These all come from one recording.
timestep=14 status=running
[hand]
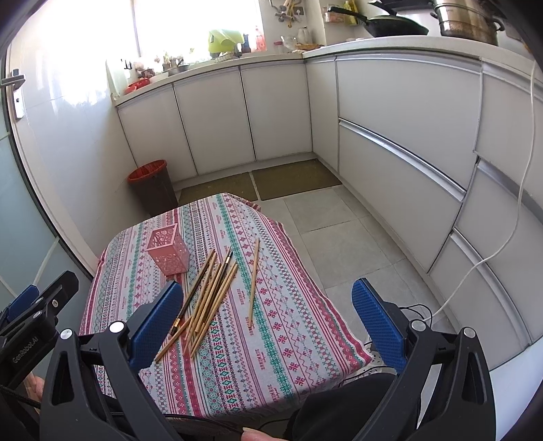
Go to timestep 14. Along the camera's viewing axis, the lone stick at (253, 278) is 451 millimeters out.
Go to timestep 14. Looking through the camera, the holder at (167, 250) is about 427 millimeters away.
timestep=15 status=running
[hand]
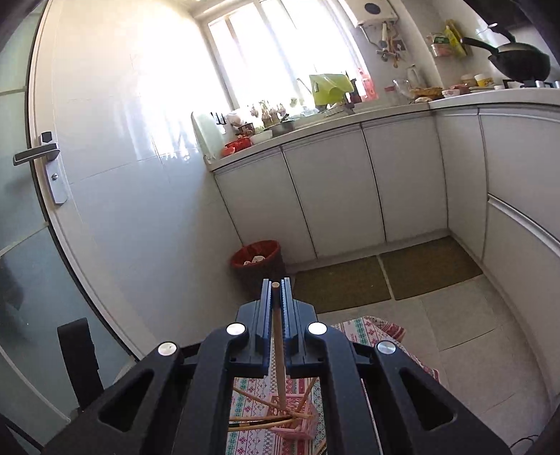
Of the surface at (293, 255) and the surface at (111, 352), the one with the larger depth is the surface at (293, 255).
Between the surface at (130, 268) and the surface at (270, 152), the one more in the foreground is the surface at (130, 268).
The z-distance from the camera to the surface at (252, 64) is 1409 millimeters.
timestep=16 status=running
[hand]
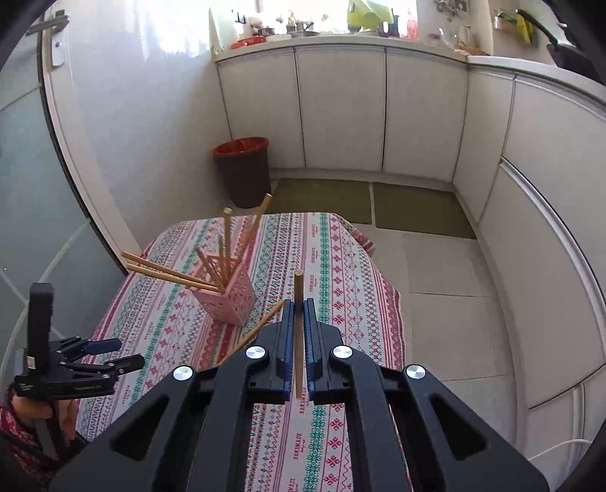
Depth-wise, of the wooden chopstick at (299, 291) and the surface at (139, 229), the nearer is the wooden chopstick at (299, 291).
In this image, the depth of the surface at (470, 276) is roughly 689 millimeters.
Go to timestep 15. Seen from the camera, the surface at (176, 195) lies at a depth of 839 millimeters.
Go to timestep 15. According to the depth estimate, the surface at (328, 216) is 1123 millimeters from the camera.
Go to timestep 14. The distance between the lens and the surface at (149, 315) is 74 millimeters.
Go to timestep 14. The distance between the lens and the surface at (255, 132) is 1256 millimeters.
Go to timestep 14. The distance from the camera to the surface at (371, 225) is 892 millimeters.
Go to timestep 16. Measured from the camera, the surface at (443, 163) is 971 millimeters away.
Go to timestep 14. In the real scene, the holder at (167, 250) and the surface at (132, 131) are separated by 1094 millimeters, point to point.
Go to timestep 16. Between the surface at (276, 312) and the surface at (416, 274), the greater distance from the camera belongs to the surface at (416, 274).
